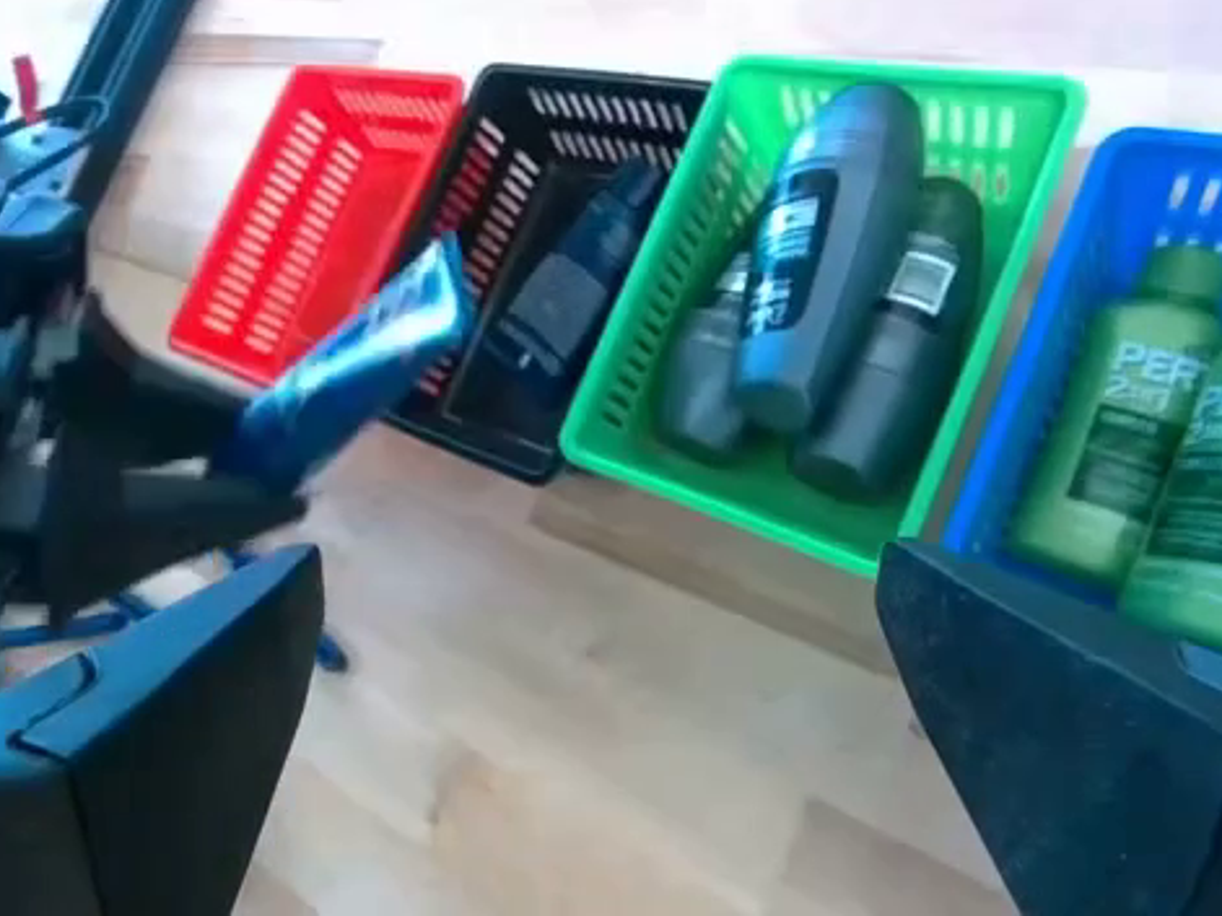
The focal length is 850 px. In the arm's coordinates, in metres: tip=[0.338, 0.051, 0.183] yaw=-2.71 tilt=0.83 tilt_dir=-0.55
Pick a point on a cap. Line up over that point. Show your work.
Cap: pixel (1186, 271)
Going straight down, the gripper lands at: (890, 663)
Offset right in the image ≈ 0.094 m
Offset up in the image ≈ 0.104 m
Image right, in the arm's axes = (cos(yaw), sin(yaw)) = (cos(-2.71), sin(-2.71)) = (-0.908, -0.418)
Image up, in the arm's axes = (-sin(yaw), cos(yaw)) = (0.418, -0.908)
Move = offset right * image right + offset up * image up = 0.094 * (-0.908, -0.418) + 0.104 * (0.418, -0.908) = (-0.042, -0.134) m
New position = tip + move = (0.338, 0.051) + (-0.042, -0.134) = (0.296, -0.083) m
Distance to move = sqrt((-0.042)^2 + (-0.134)^2) = 0.140 m
Already lined up (within 0.02 m)? 0.140 >= 0.02, so no
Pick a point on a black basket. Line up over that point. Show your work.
Black basket: pixel (559, 123)
Going straight down, the gripper lands at: (890, 663)
Offset right in the image ≈ -0.104 m
Offset up in the image ≈ 0.228 m
Image right, in the arm's axes = (cos(yaw), sin(yaw)) = (cos(-2.71), sin(-2.71)) = (-0.908, -0.418)
Image up, in the arm's axes = (-sin(yaw), cos(yaw)) = (0.418, -0.908)
Move = offset right * image right + offset up * image up = -0.104 * (-0.908, -0.418) + 0.228 * (0.418, -0.908) = (0.190, -0.164) m
New position = tip + move = (0.338, 0.051) + (0.190, -0.164) = (0.528, -0.113) m
Distance to move = sqrt(0.190^2 + (-0.164)^2) = 0.251 m
Already lined up (within 0.02 m)? 0.251 >= 0.02, so no
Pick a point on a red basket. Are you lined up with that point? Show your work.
Red basket: pixel (346, 154)
Going straight down, the gripper lands at: (890, 663)
Offset right in the image ≈ -0.233 m
Offset up in the image ≈ 0.261 m
Image right, in the arm's axes = (cos(yaw), sin(yaw)) = (cos(-2.71), sin(-2.71)) = (-0.908, -0.418)
Image up, in the arm's axes = (-sin(yaw), cos(yaw)) = (0.418, -0.908)
Move = offset right * image right + offset up * image up = -0.233 * (-0.908, -0.418) + 0.261 * (0.418, -0.908) = (0.321, -0.140) m
New position = tip + move = (0.338, 0.051) + (0.321, -0.140) = (0.659, -0.089) m
Distance to move = sqrt(0.321^2 + (-0.140)^2) = 0.350 m
Lined up (within 0.02 m)? 0.350 >= 0.02, so no
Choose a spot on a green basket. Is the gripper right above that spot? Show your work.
Green basket: pixel (1002, 115)
Going straight down, the gripper lands at: (890, 663)
Offset right in the image ≈ 0.057 m
Offset up in the image ≈ 0.157 m
Image right, in the arm's axes = (cos(yaw), sin(yaw)) = (cos(-2.71), sin(-2.71)) = (-0.908, -0.418)
Image up, in the arm's axes = (-sin(yaw), cos(yaw)) = (0.418, -0.908)
Move = offset right * image right + offset up * image up = 0.057 * (-0.908, -0.418) + 0.157 * (0.418, -0.908) = (0.014, -0.166) m
New position = tip + move = (0.338, 0.051) + (0.014, -0.166) = (0.352, -0.115) m
Distance to move = sqrt(0.014^2 + (-0.166)^2) = 0.167 m
Lined up (within 0.02 m)? 0.167 >= 0.02, so no
